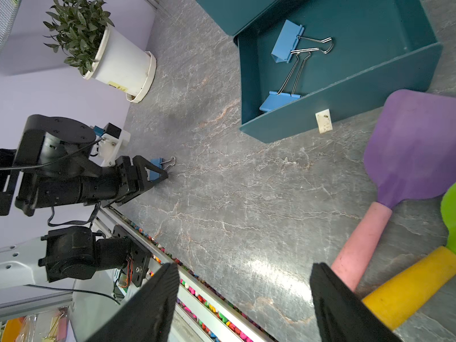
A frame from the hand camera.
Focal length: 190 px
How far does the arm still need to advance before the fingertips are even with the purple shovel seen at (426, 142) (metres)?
around 0.099 metres
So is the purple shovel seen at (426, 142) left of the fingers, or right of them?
right
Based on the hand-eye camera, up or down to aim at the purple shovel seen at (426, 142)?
up
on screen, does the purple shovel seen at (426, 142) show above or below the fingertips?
above
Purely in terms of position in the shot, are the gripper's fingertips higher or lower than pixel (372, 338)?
higher
